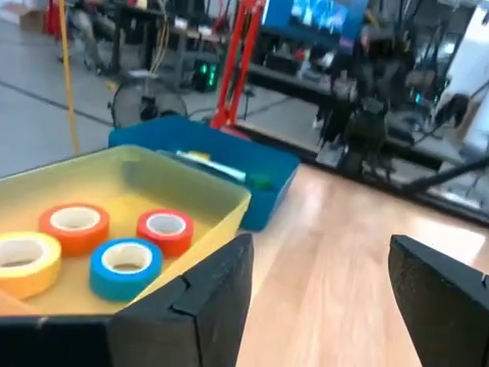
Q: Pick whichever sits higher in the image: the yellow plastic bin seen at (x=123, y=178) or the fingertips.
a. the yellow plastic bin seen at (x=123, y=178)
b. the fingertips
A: a
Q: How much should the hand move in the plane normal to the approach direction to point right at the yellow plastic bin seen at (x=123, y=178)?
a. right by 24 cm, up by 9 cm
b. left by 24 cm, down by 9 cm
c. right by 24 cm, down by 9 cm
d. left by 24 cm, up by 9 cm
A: b
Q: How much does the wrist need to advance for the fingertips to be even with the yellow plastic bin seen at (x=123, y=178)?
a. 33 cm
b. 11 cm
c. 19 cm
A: a
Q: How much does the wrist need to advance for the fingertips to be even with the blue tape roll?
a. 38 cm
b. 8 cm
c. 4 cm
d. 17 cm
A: d
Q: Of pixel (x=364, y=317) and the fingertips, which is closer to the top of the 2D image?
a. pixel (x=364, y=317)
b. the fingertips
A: b
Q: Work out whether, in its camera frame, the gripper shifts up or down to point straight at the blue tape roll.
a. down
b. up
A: a
